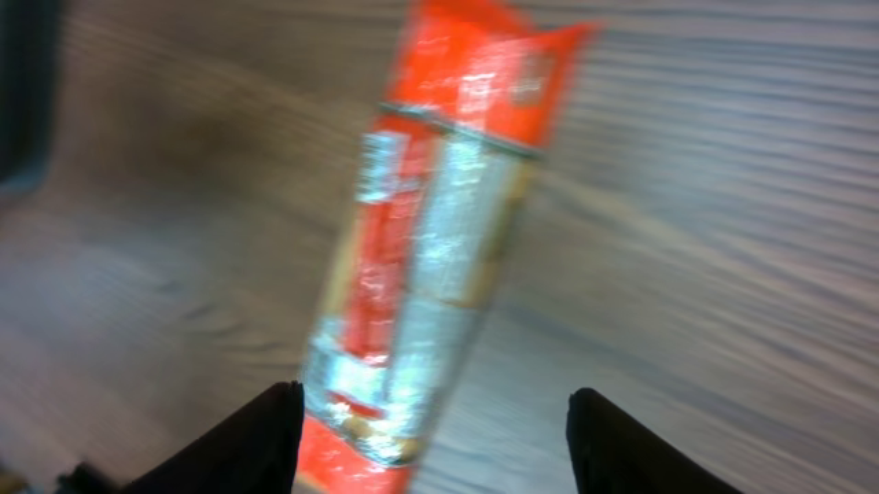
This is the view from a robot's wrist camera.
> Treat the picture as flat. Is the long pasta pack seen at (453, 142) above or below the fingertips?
Above.
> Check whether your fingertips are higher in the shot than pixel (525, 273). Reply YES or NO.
NO.
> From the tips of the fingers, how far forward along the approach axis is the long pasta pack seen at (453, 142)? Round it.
About 13 cm.
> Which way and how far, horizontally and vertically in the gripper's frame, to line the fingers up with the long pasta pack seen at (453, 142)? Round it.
1 cm right, then 3 cm up.
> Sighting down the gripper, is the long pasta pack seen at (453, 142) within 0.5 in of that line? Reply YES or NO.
NO.
